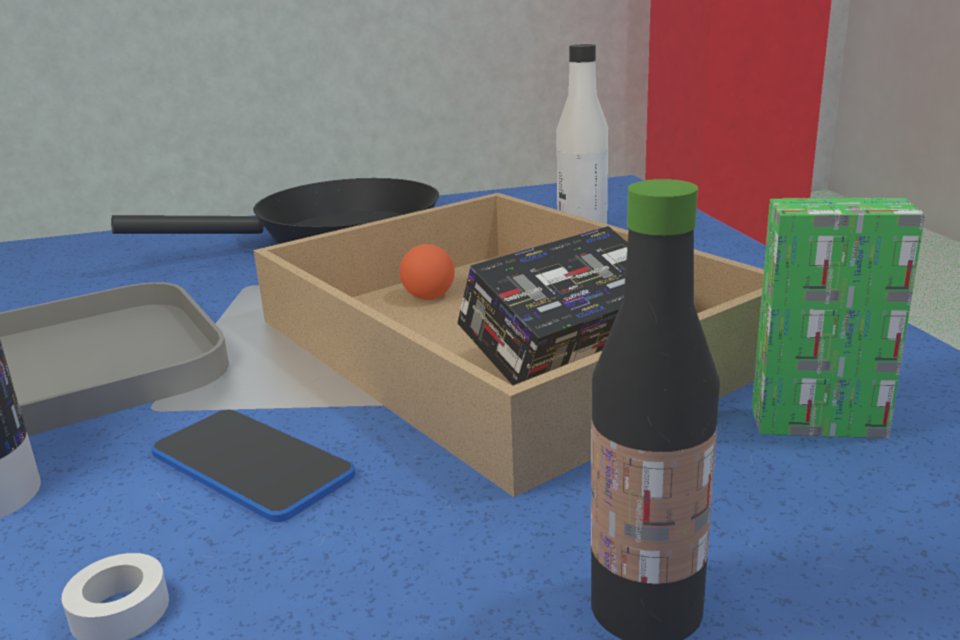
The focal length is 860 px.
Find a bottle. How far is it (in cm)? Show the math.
Location: (654, 431)
Edges: (592, 408), (717, 410)
Size in the image = sqrt((717 - 592)^2 + (410 - 408)^2) = 125 px
Physical size ≈ 5.8 cm
Distance = focal length * physical size / size in the image = 860 * 5.8 / 125 = 39.9 cm
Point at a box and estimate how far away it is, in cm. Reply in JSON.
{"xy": [545, 303], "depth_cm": 67.8}
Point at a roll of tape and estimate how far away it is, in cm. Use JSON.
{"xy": [109, 584], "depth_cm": 49.0}
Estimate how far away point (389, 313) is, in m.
0.860
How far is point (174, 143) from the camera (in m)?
3.743
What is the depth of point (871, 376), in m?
0.593
